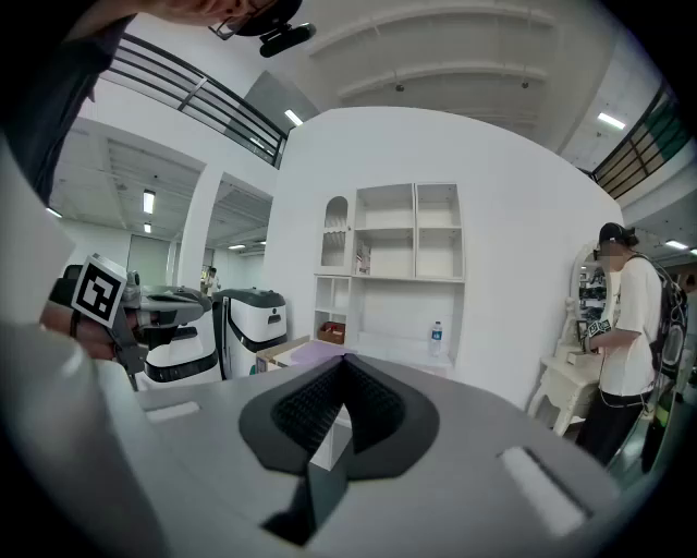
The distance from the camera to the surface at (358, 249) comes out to 45 inches.
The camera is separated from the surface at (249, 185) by 68 inches.
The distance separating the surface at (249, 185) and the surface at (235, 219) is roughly 73 inches.
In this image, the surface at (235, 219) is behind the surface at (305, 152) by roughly 51 inches.
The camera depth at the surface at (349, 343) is 41 inches.
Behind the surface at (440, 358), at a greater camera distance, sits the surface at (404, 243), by 14 inches.
